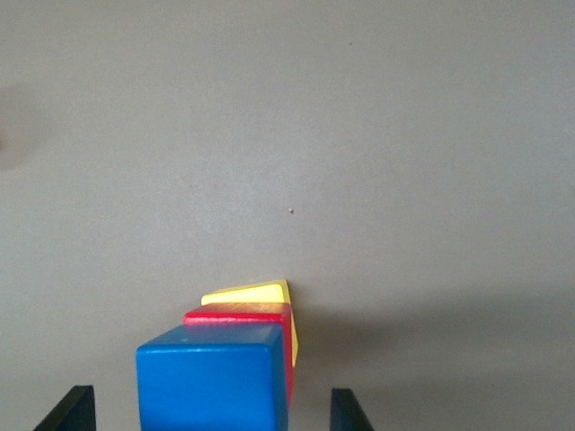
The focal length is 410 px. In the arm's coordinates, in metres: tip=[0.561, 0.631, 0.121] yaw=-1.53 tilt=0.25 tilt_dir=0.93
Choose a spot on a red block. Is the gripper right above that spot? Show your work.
Red block: at (214, 312)
Where the gripper would land: (217, 399)
Gap right in the picture ~ -0.010 m
Gap up in the picture ~ 0.030 m
Picture right, in the arm's axes = (cos(yaw), sin(yaw)) = (cos(-1.53), sin(-1.53)) = (0.041, -0.999)
Picture up, in the arm's axes = (-sin(yaw), cos(yaw)) = (0.999, 0.041)
Move = gap right * picture right + gap up * picture up = -0.010 * (0.041, -0.999) + 0.030 * (0.999, 0.041) = (0.030, 0.011) m
New position = tip + move = (0.561, 0.631) + (0.030, 0.011) = (0.591, 0.642) m
Distance to move = sqrt(0.030**2 + 0.011**2) = 0.032 m
Lined up (within 0.02 m)? 0.032 >= 0.02, so no
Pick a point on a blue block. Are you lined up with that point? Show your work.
Blue block: at (210, 380)
Where the gripper would land: (217, 399)
Gap right in the picture ~ 0.005 m
Gap up in the picture ~ 0.014 m
Picture right, in the arm's axes = (cos(yaw), sin(yaw)) = (cos(-1.53), sin(-1.53)) = (0.041, -0.999)
Picture up, in the arm's axes = (-sin(yaw), cos(yaw)) = (0.999, 0.041)
Move = gap right * picture right + gap up * picture up = 0.005 * (0.041, -0.999) + 0.014 * (0.999, 0.041) = (0.014, -0.004) m
New position = tip + move = (0.561, 0.631) + (0.014, -0.004) = (0.575, 0.627) m
Distance to move = sqrt(0.014**2 + (-0.004)**2) = 0.015 m
Lined up (within 0.02 m)? 0.015 < 0.02, so yes
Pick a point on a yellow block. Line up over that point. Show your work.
Yellow block: at (274, 291)
Where the gripper would land: (217, 399)
Gap right in the picture ~ 0.014 m
Gap up in the picture ~ 0.037 m
Picture right, in the arm's axes = (cos(yaw), sin(yaw)) = (cos(-1.53), sin(-1.53)) = (0.041, -0.999)
Picture up, in the arm's axes = (-sin(yaw), cos(yaw)) = (0.999, 0.041)
Move = gap right * picture right + gap up * picture up = 0.014 * (0.041, -0.999) + 0.037 * (0.999, 0.041) = (0.038, -0.012) m
New position = tip + move = (0.561, 0.631) + (0.038, -0.012) = (0.599, 0.619) m
Distance to move = sqrt(0.038**2 + (-0.012)**2) = 0.040 m
Lined up before the move (within 0.02 m)? 0.040 >= 0.02, so no
